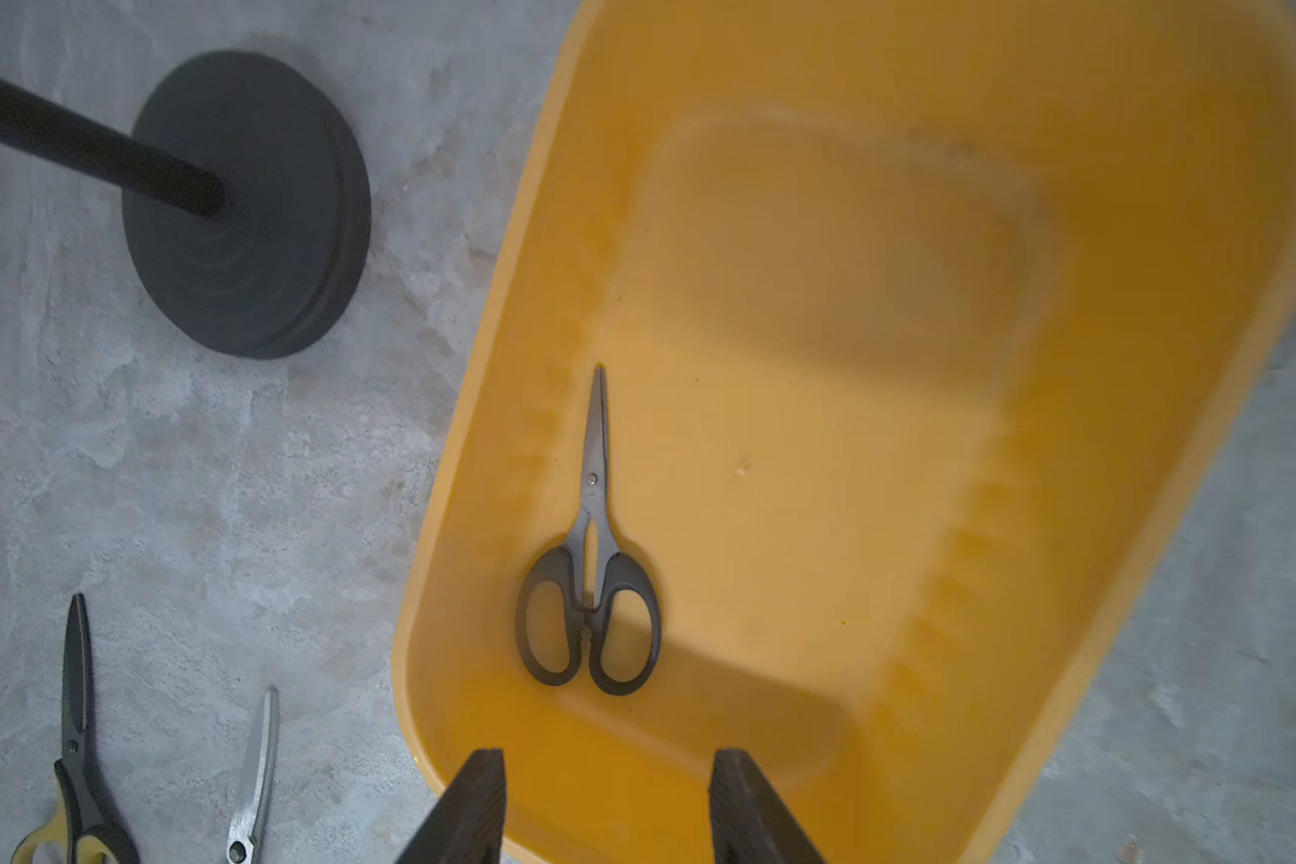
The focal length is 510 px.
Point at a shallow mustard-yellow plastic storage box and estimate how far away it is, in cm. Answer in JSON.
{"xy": [923, 247], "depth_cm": 17.4}
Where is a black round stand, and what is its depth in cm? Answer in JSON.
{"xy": [237, 168], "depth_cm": 21.0}
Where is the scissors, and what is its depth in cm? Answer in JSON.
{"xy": [560, 566], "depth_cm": 20.7}
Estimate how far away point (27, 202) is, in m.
0.263
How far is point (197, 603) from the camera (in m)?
0.262
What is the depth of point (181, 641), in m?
0.267
